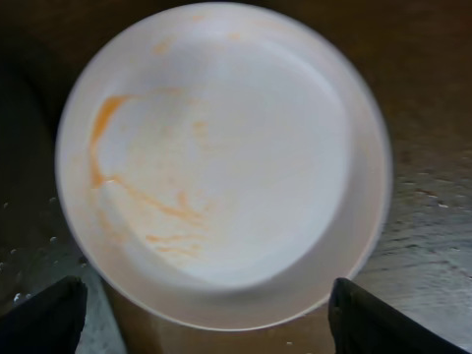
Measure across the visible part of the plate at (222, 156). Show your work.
Physical size: about 20.2 cm
Edges: (56, 166), (389, 166)
Size in the image = 389 - 56 = 333 px
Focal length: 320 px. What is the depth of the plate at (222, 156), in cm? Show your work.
Depth = focal length * physical size / size in the image = 320 * 20.2 / 333 = 19.4 cm
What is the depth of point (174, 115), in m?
0.201
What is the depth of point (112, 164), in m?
0.216
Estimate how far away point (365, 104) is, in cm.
17.0
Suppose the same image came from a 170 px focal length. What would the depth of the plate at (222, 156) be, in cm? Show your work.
Depth = focal length * physical size / size in the image = 170 * 20.2 / 333 = 10.3 cm
